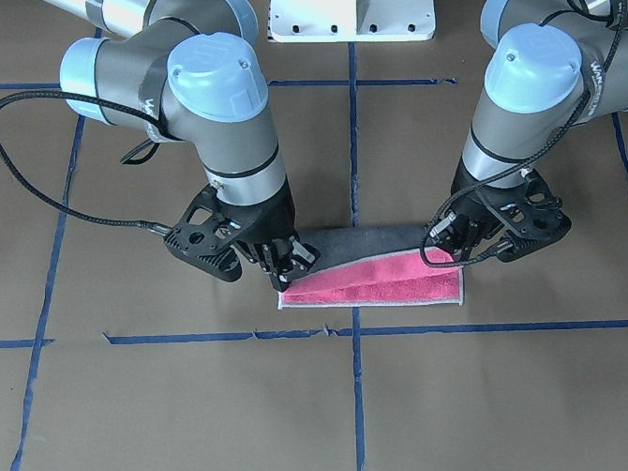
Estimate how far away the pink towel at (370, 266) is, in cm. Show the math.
Actual size ≈ 10.6 cm
Opposite edges: (370, 227), (371, 306)
Size in pixels = sqrt((371 - 370)^2 + (306 - 227)^2) = 79 px
Focal length ≈ 650 px
Depth = focal length * actual size / size in pixels = 650 * 10.6 / 79 = 87.2 cm
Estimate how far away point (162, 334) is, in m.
0.82
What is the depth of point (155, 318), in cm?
82.9
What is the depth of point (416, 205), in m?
0.91
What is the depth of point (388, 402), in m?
0.80
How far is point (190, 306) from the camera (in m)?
0.84
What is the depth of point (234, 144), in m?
0.57
